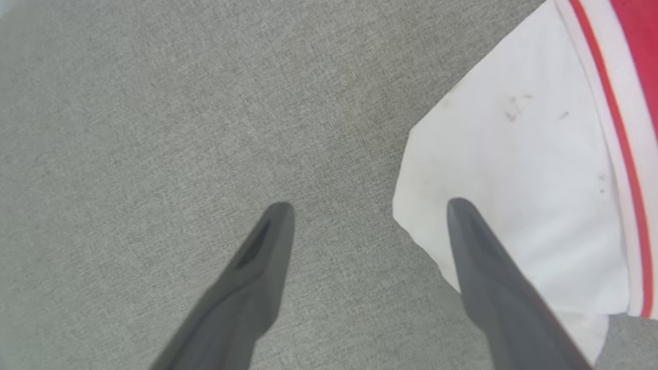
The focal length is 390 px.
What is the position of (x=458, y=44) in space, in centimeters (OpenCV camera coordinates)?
(6.2, -6.8, 18.0)

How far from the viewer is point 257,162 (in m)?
0.211

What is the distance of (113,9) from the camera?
0.248 meters

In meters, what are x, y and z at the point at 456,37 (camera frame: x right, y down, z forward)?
(0.061, -0.071, 0.181)

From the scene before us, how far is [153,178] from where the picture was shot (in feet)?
0.760

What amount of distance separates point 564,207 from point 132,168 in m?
0.226

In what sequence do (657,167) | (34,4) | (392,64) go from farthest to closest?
(34,4), (392,64), (657,167)

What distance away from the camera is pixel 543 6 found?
164mm

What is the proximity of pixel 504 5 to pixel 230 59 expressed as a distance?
144mm

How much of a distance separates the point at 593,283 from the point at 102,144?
267 mm

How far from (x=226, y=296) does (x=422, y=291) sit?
12.8 cm

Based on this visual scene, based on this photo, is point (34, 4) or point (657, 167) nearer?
point (657, 167)

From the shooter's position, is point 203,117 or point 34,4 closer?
point 203,117

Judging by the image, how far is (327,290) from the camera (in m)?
0.199

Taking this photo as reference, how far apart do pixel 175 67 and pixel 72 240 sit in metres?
0.121

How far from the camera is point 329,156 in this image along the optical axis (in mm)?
199

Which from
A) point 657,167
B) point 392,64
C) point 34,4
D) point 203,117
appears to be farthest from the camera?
point 34,4

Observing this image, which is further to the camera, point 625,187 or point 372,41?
point 372,41

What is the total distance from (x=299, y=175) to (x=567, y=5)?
0.489ft

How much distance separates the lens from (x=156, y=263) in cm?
23.1

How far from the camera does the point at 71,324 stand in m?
0.254

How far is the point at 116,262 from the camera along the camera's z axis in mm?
240

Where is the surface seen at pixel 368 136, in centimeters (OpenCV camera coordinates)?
(1.9, -2.4, 19.3)
